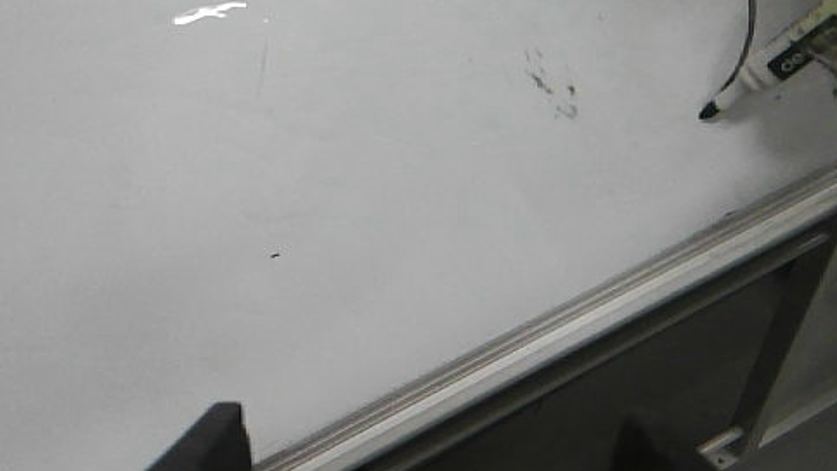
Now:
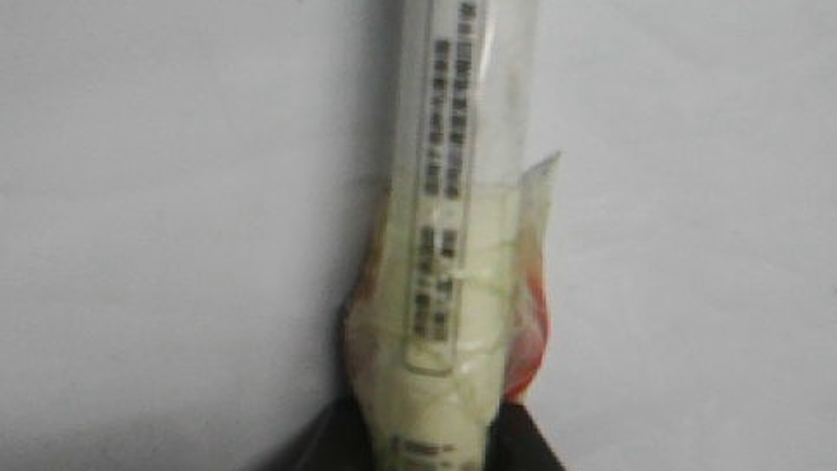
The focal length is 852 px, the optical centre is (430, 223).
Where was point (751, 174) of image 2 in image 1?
[406, 5]
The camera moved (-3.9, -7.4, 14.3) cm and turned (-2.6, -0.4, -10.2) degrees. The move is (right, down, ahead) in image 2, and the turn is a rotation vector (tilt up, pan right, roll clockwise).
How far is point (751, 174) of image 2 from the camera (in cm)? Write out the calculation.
Same point in image 1: (406, 5)
Lens distortion: small
Corrected for the turn = (406, 5) rotated by (2.6, 0.4, 10.2) degrees = (455, -37)
Disparity in x = 455 - 751 = -296 px
Pixels from centre = 455 - 430 = 25 px
Depth = (focal length · move right - pixels from centre · move ahead) / disparity = (852 · (-3.9) - 25 · 14.3) / (-296) = (-3322.8 - 357.5) / (-296) = -3680.3 / (-296) = 12.4 cm
